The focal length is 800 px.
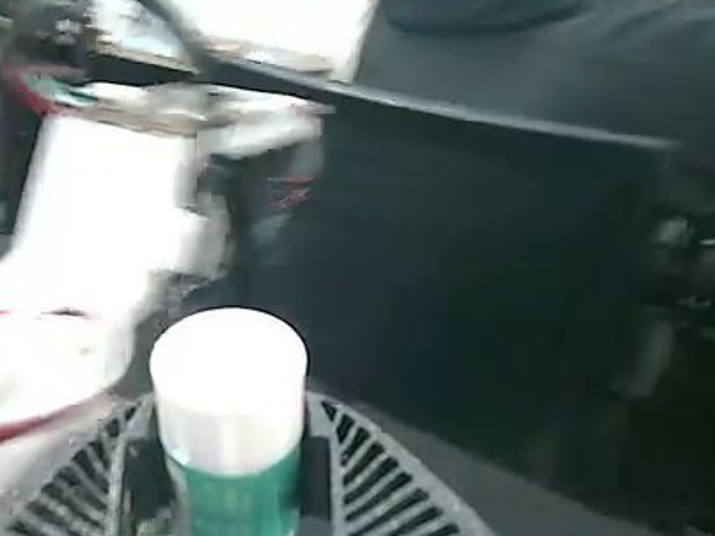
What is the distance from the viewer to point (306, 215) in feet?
2.58

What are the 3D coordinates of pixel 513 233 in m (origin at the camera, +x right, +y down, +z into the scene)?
(0.133, -0.029, 0.695)

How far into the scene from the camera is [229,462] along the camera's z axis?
0.362 feet

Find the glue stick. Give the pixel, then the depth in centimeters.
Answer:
[229, 524], 11.9 centimeters

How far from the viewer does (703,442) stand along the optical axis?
1.53m

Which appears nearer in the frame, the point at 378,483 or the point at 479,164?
the point at 378,483

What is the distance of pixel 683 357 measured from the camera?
1.49 meters

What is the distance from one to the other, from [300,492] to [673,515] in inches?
65.57

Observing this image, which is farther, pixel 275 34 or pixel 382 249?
pixel 275 34

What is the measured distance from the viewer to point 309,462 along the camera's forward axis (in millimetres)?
121

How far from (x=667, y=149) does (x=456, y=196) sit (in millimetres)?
170

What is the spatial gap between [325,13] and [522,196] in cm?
191.9

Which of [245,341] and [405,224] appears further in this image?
[405,224]

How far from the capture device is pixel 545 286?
0.70 metres

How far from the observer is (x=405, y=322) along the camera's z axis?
0.77 meters

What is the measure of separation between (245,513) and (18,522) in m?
0.04

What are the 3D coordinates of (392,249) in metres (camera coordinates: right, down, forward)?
(0.033, -0.017, 0.752)

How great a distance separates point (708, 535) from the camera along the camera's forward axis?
158.2 centimetres
